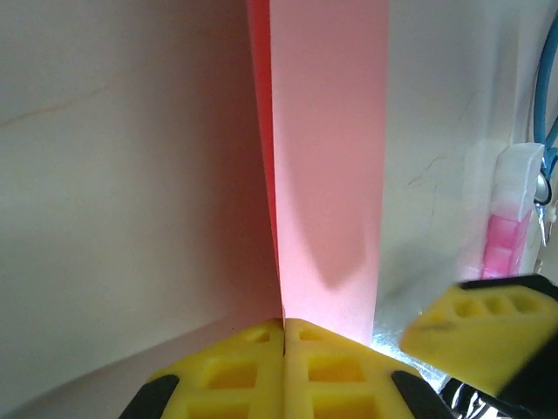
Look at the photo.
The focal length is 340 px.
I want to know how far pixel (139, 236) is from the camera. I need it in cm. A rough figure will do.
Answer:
Estimated at 9cm.
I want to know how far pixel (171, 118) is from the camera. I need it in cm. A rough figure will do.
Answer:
Estimated at 8cm.
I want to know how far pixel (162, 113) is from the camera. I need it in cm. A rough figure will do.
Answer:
Estimated at 8cm.
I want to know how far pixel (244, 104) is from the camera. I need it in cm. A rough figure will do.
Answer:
Estimated at 10cm.
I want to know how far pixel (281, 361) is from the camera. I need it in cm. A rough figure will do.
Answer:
Estimated at 7cm.
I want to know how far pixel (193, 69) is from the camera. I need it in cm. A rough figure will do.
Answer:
Estimated at 8cm.
